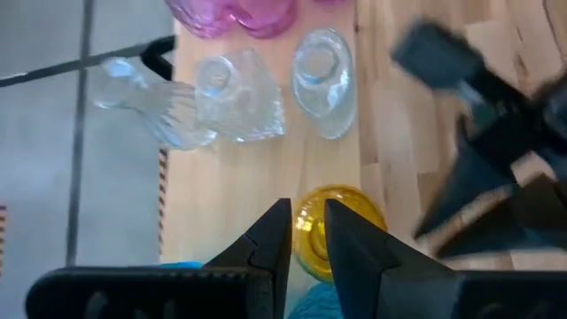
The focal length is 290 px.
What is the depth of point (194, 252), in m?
0.28
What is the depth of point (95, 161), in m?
1.61
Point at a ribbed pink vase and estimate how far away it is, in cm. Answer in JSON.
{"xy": [267, 17], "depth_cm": 26.8}
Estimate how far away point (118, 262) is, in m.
1.47
